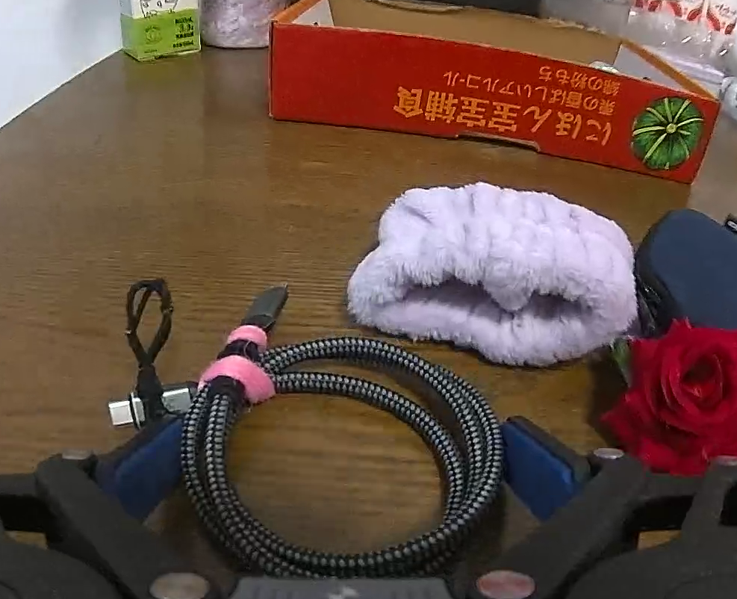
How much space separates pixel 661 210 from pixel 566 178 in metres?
0.07

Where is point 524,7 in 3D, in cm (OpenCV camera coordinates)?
(16.6, -30.3, 50.8)

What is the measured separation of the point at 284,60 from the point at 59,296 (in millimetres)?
220

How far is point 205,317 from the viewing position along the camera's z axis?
0.674ft

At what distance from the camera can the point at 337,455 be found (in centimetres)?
16.2

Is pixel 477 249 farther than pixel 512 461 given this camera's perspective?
Yes

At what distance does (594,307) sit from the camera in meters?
0.18

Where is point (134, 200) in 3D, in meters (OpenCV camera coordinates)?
(-0.123, -0.052, 0.272)

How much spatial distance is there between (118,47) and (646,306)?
72.1 centimetres

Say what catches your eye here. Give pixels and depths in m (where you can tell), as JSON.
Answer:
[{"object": "coiled braided cable", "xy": [340, 448]}, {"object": "lilac fluffy cloth", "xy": [490, 276], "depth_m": 0.174}, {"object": "open red cardboard box", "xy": [482, 104], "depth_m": 0.350}]

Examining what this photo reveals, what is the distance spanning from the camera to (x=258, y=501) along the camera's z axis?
0.15m

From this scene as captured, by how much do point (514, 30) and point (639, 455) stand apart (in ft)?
1.59

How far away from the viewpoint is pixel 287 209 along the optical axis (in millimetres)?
276

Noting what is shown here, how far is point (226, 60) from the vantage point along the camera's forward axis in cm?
50.8

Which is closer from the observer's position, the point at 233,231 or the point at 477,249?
the point at 477,249

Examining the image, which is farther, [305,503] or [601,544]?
[305,503]

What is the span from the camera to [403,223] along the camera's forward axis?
196 millimetres

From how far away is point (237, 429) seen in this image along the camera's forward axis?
0.17 meters
